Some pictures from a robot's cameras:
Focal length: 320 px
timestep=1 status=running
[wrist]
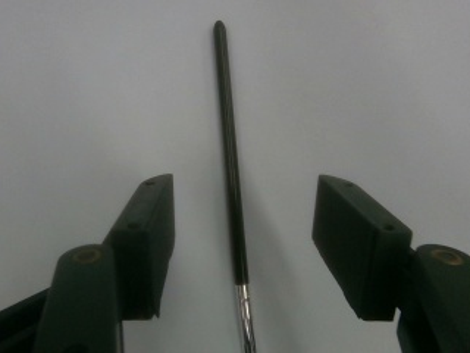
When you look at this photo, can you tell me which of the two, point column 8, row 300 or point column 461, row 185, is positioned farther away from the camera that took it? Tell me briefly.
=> Point column 461, row 185 is more distant.
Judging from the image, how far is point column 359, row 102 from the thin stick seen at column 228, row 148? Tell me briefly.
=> Around 0.071 metres.
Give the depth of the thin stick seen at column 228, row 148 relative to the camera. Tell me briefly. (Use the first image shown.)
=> It's roughly 0.144 metres from the lens.
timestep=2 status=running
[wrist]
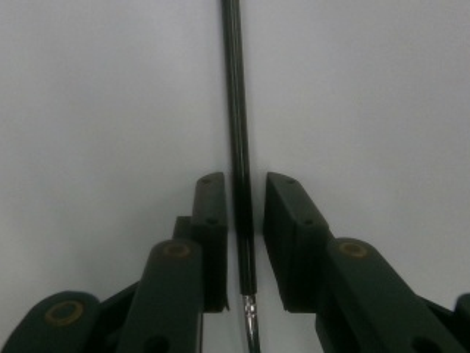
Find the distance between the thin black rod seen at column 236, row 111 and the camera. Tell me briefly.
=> About 0.111 metres from the camera.
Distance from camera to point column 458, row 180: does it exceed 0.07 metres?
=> yep
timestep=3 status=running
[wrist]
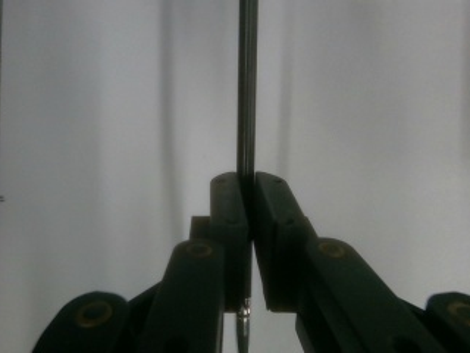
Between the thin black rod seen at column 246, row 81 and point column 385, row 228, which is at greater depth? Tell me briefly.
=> Point column 385, row 228 is further.
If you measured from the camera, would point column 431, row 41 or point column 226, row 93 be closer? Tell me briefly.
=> Point column 226, row 93 sits closer.
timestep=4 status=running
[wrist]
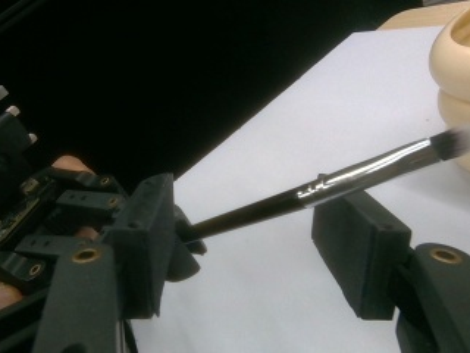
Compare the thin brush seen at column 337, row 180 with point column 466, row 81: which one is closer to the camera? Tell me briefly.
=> The thin brush seen at column 337, row 180.
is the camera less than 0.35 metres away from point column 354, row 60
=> nope
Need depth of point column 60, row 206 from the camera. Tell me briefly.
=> Its depth is about 0.170 metres.
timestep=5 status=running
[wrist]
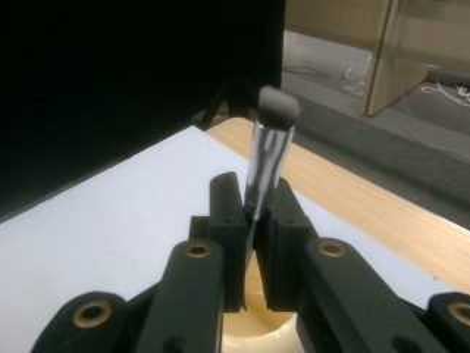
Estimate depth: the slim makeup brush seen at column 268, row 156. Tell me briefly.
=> Roughly 0.074 metres.
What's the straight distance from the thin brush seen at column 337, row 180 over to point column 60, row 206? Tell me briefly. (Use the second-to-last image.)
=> Best guess: 0.153 metres.
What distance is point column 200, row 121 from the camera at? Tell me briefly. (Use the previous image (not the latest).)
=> I'd say 1.051 metres.
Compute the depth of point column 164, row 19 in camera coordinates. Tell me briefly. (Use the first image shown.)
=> Its depth is about 0.146 metres.
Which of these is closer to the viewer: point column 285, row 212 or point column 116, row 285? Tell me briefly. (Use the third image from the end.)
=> Pretty sure it's point column 285, row 212.
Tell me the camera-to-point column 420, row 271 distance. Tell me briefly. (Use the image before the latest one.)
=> 0.067 metres.
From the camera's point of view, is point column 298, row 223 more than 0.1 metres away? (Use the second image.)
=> nope
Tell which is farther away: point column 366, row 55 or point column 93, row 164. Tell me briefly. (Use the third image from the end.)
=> That's point column 366, row 55.
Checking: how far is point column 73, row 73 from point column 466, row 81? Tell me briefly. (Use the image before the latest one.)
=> That's roughly 0.914 metres.
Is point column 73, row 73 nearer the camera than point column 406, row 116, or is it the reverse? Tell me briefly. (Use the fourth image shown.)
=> Point column 406, row 116, I think.
